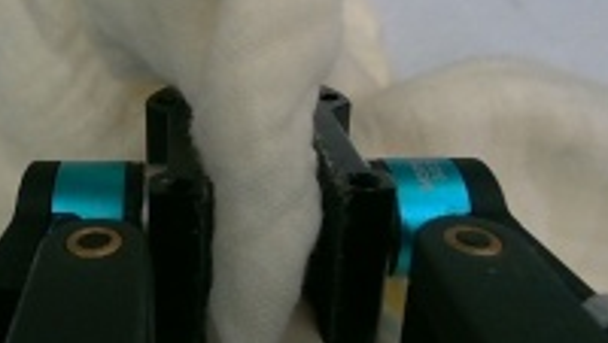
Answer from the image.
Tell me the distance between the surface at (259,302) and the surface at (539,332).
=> Roughly 4 cm.
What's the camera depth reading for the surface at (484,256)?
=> Roughly 7 cm.
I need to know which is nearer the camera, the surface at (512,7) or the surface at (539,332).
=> The surface at (539,332).
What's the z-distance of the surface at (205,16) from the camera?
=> Roughly 10 cm.
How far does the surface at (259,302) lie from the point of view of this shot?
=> Roughly 9 cm.
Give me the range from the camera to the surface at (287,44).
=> Roughly 9 cm.
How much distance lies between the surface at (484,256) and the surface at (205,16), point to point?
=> Roughly 6 cm.
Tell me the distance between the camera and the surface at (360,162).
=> Roughly 9 cm.
